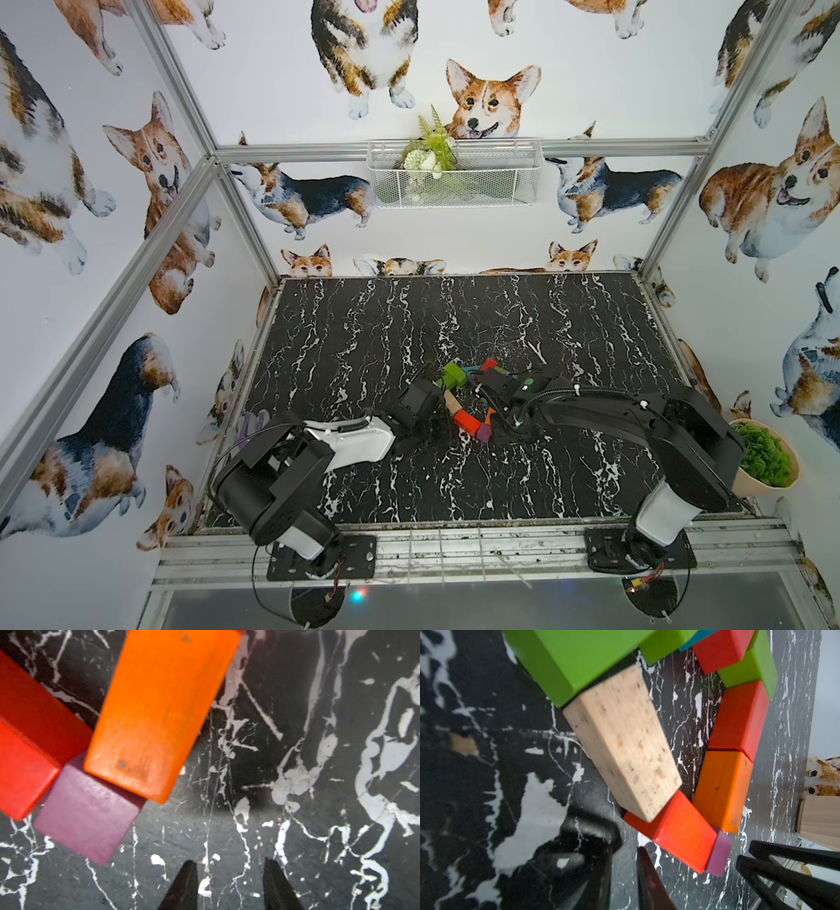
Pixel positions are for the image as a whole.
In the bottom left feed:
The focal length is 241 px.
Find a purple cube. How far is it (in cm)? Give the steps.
Location: (89, 815)
Edge pixels: (51, 787), (125, 834)
Size in the image = √((125 − 51)² + (834 − 787)²) = 88 px
Physical size ≈ 2.9 cm
Distance from the camera = focal length × physical size / size in the image = 241 × 2.9 / 88 = 7.9 cm
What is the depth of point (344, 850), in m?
0.127
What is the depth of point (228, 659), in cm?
7.1
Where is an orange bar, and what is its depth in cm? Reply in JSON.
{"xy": [158, 692], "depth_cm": 7.3}
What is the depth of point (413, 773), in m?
0.115
